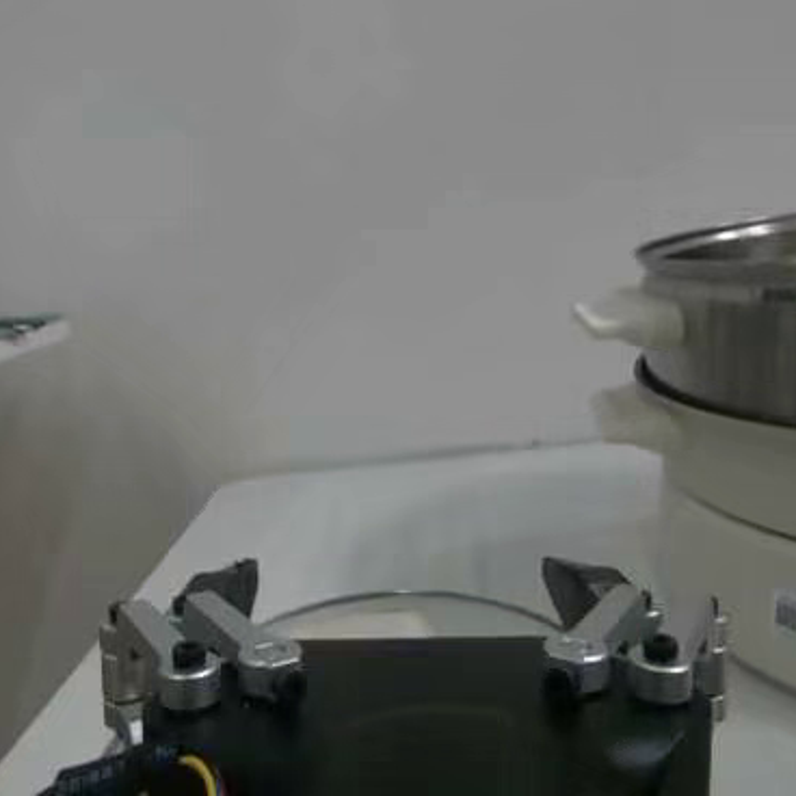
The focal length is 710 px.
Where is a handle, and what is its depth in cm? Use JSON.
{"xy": [630, 316], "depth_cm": 37.7}
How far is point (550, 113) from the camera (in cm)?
66.9
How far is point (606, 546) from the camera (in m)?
0.530
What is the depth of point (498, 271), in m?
0.716
